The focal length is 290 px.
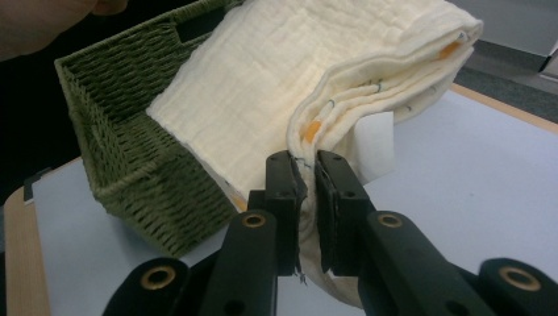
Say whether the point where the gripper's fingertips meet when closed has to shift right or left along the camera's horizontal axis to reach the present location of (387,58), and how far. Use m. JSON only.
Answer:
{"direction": "right", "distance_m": 0.037}

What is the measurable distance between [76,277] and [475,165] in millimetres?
417

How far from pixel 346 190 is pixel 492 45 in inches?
70.10

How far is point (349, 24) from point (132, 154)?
324 millimetres

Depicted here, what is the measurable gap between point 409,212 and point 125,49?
39.0 cm

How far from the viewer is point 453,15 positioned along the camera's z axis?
0.416 ft

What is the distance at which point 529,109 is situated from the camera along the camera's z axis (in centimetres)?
119.9

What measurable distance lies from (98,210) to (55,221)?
0.160ft

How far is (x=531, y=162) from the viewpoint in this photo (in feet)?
0.95

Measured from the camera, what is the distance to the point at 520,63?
1.36m

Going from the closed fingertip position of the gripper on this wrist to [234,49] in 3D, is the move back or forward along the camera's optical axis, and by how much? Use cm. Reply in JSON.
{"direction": "forward", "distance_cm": 5.9}

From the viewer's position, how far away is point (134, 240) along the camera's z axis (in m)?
0.29

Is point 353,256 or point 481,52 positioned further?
point 481,52

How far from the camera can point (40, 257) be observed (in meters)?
0.31

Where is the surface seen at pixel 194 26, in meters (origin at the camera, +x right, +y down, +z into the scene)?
(-0.122, -0.188, 0.411)

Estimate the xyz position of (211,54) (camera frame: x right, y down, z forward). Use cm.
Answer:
(-4.1, -6.3, 17.6)

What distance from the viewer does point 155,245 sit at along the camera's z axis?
0.788 ft

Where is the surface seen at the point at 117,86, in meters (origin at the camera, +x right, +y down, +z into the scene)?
(-0.221, -0.098, 0.391)

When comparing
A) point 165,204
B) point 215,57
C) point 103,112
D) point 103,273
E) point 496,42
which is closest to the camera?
point 215,57

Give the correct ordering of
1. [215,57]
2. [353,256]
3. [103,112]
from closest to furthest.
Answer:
[353,256], [215,57], [103,112]

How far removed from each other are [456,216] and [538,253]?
0.06 metres

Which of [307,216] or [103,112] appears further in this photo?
[103,112]

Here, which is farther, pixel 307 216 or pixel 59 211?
pixel 59 211

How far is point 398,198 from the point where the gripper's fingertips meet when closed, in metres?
0.21

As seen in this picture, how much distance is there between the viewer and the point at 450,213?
0.873 ft

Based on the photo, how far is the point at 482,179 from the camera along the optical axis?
28.4 centimetres

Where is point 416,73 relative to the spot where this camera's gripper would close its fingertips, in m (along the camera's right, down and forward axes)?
(0.050, -0.042, 0.008)
